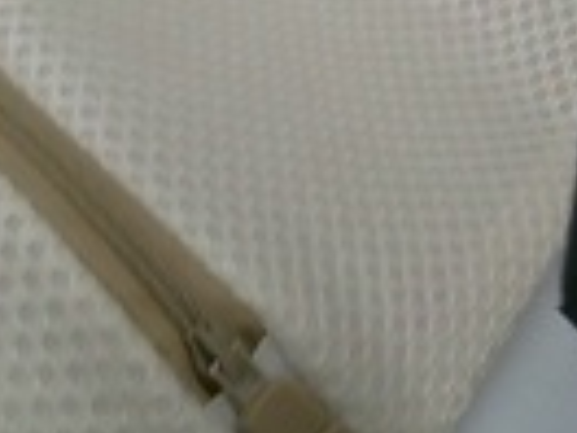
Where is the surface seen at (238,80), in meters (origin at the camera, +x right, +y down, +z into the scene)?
(-0.009, -0.024, 0.169)

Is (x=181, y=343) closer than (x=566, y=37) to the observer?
Yes

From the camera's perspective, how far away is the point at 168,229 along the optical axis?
0.498 ft

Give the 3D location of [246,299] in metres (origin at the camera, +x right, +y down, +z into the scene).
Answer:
(-0.007, 0.013, 0.149)

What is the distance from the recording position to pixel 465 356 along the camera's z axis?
0.505 ft

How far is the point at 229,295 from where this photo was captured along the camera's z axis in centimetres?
14.9

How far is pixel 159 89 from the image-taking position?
165mm

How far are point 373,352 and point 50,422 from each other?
0.05 metres

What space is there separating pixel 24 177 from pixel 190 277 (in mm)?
32

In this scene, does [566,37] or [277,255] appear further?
[566,37]

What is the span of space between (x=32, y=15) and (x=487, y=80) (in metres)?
0.08

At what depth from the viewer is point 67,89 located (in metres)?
0.16

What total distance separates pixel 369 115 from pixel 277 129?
17 mm

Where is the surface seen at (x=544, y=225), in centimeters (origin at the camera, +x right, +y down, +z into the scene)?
(4.2, 0.1, 16.4)

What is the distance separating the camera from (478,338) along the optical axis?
15.5cm

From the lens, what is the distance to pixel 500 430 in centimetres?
15.3

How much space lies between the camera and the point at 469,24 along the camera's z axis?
183mm

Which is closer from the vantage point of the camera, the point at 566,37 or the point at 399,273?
the point at 399,273

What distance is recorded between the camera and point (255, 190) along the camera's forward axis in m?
0.16

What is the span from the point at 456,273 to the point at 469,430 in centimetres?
2.4
